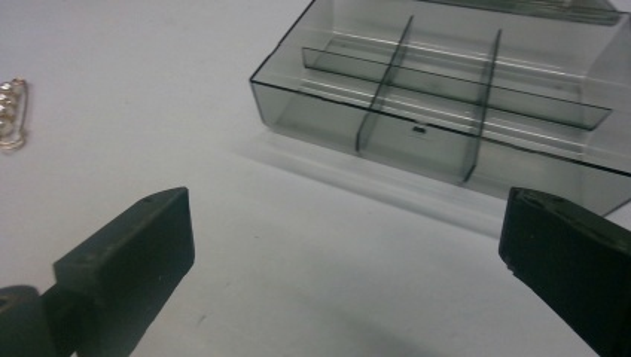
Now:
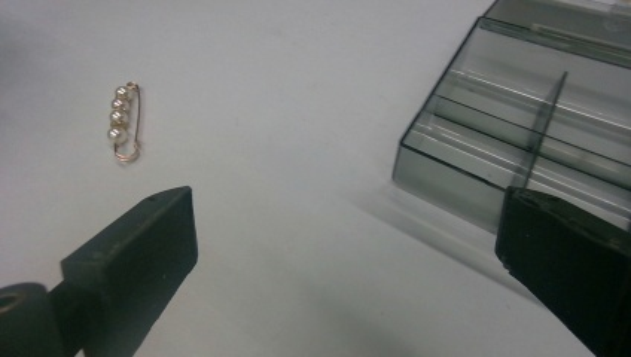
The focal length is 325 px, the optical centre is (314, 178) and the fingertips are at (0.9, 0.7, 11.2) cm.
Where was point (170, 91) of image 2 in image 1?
[59, 82]
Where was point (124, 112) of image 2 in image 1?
[10, 105]
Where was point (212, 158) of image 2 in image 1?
[99, 136]
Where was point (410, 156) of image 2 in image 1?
[266, 93]
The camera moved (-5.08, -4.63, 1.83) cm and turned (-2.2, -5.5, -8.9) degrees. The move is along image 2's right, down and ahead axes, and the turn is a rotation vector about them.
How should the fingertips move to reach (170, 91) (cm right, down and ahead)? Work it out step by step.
In image 1: (59, 82)
Lens distortion: small
With the camera's turn undone = (59, 82) rotated by (2.2, 5.5, 8.9) degrees = (120, 41)
Disparity in x = 120 − 170 = -50 px
Pixels from centre = 120 − 314 = -194 px
Depth = (focal length × move right − pixels from centre × move ahead) / disparity = (325 × (-5.08) − (-194) × 1.83) / (-50) = (-1651 − (-355.02)) / (-50) = -1295.98 / (-50) = 25.9 cm
Right of the camera ≈ -11.7 cm
Down from the camera ≈ -7.0 cm
From the fingertips = (right, down, depth) − fingertips = (-11.7, -7.0, 25.9) − (0.9, 0.7, 11.2) = (-12.6, -7.7, 14.7) cm
If I closed now, would that point be between the fingertips? no
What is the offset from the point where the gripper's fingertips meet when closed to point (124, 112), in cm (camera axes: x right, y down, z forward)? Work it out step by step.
In image 1: (10, 105)
Lens distortion: small
With the camera's turn undone = (10, 105) rotated by (2.2, 5.5, 8.9) degrees = (75, 57)
Disparity in y = 57 − 112 = -55 px
Pixels from centre = 57 − 178 = -121 px
Depth = (focal length × move down − pixels from centre × move ahead) / disparity = (325 × (-4.63) − (-121) × 1.83) / (-55) = (-1504.75 − (-221.43)) / (-55) = -1283.32 / (-55) = 23.3 cm
Right of the camera ≈ -13.8 cm
Down from the camera ≈ -4.8 cm
From the fingertips = (right, down, depth) − fingertips = (-13.8, -4.8, 23.3) − (0.9, 0.7, 11.2) = (-14.7, -5.5, 12.1) cm
If I closed now, would that point be between the fingertips? no
